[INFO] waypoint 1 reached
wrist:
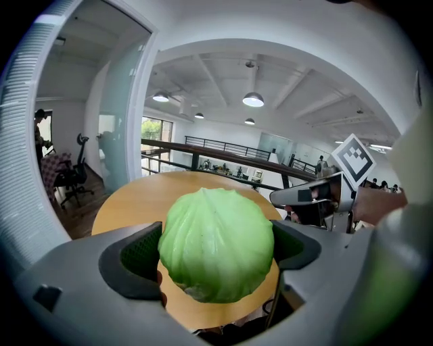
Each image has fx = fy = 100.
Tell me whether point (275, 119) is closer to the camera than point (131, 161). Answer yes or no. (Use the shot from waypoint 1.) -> No
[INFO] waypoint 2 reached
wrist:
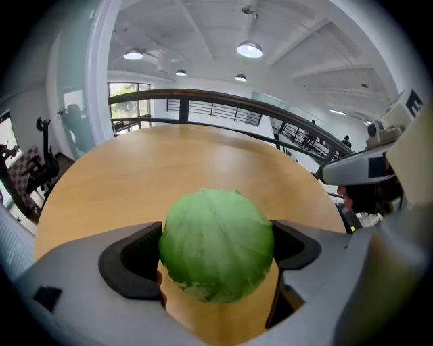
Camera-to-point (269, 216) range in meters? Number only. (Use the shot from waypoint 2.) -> 0.18
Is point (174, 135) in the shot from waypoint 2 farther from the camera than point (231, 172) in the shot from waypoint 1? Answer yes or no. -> No
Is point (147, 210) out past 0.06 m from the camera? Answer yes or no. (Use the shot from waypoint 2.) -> Yes
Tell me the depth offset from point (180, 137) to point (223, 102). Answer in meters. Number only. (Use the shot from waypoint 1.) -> -1.32
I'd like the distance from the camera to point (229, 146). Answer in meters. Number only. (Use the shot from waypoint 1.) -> 6.17
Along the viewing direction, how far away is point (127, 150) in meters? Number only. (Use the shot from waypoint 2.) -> 0.28
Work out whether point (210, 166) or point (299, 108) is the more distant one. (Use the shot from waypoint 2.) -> point (299, 108)
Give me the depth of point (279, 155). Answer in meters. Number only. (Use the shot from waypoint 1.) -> 5.66
